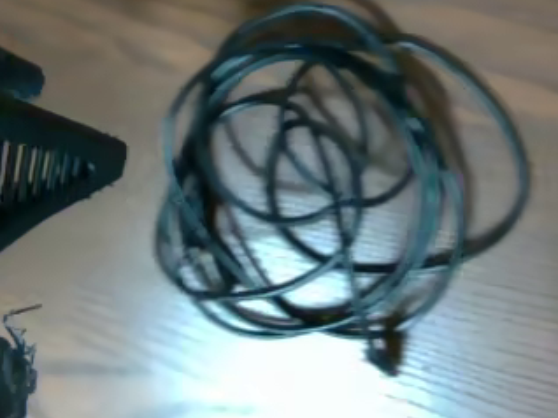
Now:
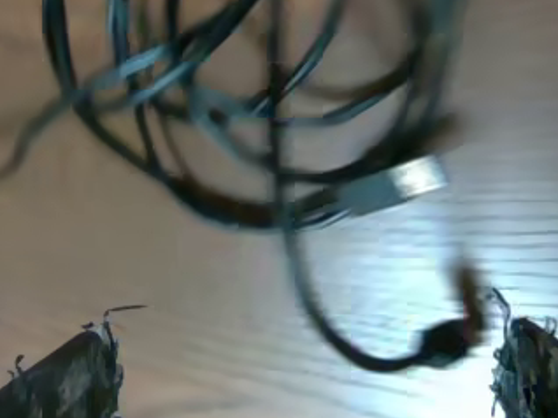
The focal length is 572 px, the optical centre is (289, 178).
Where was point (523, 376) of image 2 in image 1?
on the gripper
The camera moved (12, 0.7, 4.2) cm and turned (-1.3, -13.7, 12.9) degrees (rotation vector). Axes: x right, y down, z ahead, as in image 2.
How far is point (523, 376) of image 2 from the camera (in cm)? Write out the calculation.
In image 1: it moves with the camera, so can't triangulate
Depth by eye ≈ 8.3 cm
